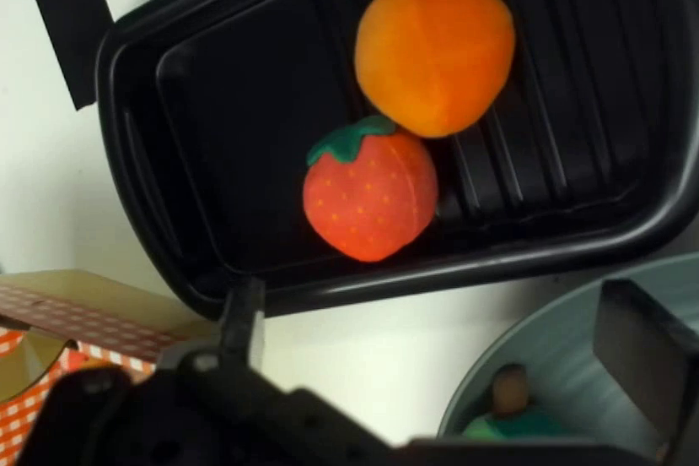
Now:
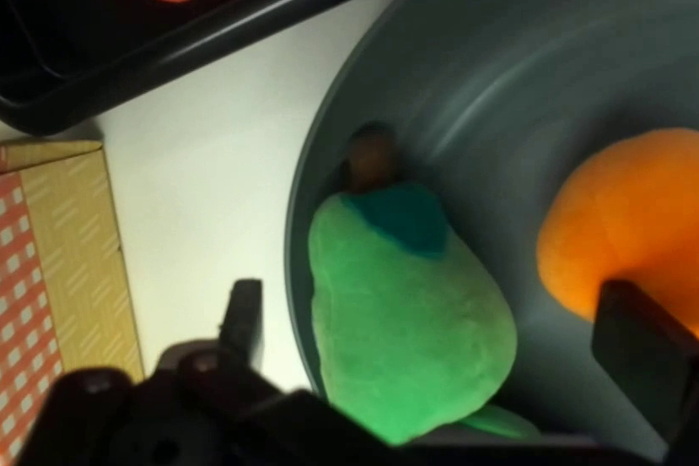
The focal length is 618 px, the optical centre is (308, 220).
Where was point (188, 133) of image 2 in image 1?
[332, 326]
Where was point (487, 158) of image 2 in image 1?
[598, 397]
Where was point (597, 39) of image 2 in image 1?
hidden
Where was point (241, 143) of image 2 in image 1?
[379, 342]
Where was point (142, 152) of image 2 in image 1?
[287, 332]
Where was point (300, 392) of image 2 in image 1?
on the gripper
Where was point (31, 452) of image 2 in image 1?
on the gripper
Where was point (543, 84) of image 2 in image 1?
hidden
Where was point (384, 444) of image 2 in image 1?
on the gripper
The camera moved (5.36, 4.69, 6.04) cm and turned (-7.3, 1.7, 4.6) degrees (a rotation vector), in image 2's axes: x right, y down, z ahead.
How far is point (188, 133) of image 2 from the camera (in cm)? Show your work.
Same point in image 1: (332, 326)
Lens distortion: small
Corrected for the turn = (332, 326) rotated by (7.3, -1.7, -4.6) degrees = (319, 245)
Parallax in x = 319 - 188 = 131 px
Pixels from centre = 319 - 308 = 11 px
Depth = (focal length * move right - pixels from centre * move ahead) / parallax = (618 * 5.36 - 11 * 6.04) / 131 = (3312.48 - 66.44) / 131 = 3246.04 / 131 = 24.8 cm
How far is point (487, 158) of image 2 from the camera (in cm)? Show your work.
Same point in image 1: (598, 397)
Lens distortion: small
Corrected for the turn = (598, 397) rotated by (7.3, -1.7, -4.6) degrees = (579, 291)
Parallax in y = 291 - 158 = 133 px
Pixels from centre = 291 - 220 = 71 px
Depth = (focal length * move down - pixels from centre * move ahead) / parallax = (618 * 4.69 - 71 * 6.04) / 133 = (2898.42 - 428.84) / 133 = 2469.58 / 133 = 18.6 cm
